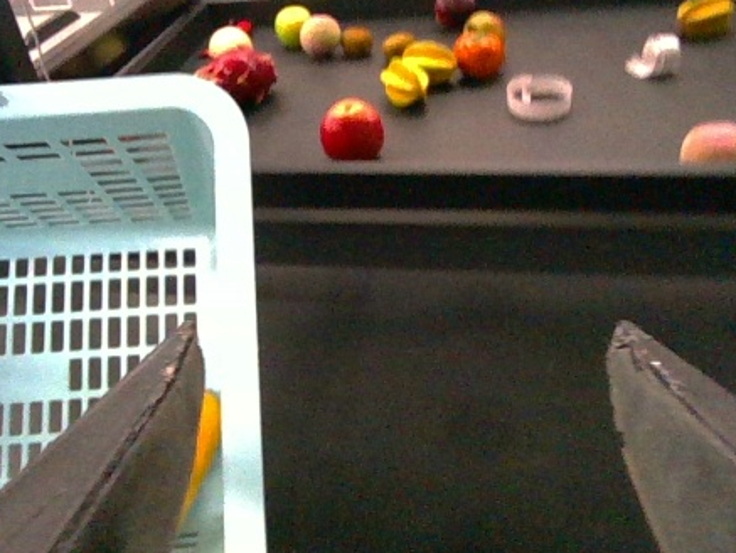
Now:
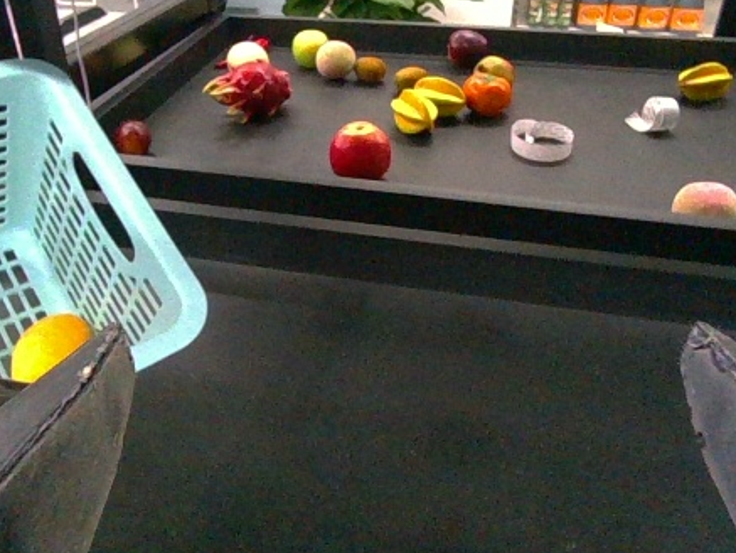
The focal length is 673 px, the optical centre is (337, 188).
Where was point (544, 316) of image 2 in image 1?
[554, 286]
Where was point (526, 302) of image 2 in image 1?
[534, 274]
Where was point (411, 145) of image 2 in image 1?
[406, 118]
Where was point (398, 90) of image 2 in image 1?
[386, 61]
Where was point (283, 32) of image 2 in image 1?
[265, 13]
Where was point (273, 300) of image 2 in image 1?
[274, 299]
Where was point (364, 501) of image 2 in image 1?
[381, 504]
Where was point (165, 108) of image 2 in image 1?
hidden
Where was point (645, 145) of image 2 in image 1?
[648, 91]
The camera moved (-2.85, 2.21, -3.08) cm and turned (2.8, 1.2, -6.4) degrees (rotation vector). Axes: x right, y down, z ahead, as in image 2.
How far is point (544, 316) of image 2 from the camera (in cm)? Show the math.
Same point in image 1: (554, 286)
Lens distortion: small
With the camera's turn undone = (554, 286) rotated by (-2.8, -1.2, 6.4) degrees = (526, 342)
Disparity in y = 342 - 316 = 26 px
Pixels from centre = 342 - 188 = 154 px
Depth = (focal length * move down - pixels from centre * move ahead) / disparity = (673 * 2.21 - 154 * (-3.08)) / 26 = (1487.33 - (-474.32)) / 26 = 1961.65 / 26 = 75.4 cm
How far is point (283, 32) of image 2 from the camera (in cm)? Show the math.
Same point in image 1: (265, 13)
Lens distortion: small
With the camera's turn undone = (265, 13) rotated by (-2.8, -1.2, 6.4) degrees = (270, 40)
Disparity in x = 270 - 283 = -13 px
Pixels from centre = 270 - 337 = -67 px
Depth = (focal length * move right - pixels from centre * move ahead) / disparity = (673 * (-2.85) - (-67) * (-3.08)) / (-13) = (-1918.05 - 206.36) / (-13) = -2124.41 / (-13) = 163.4 cm
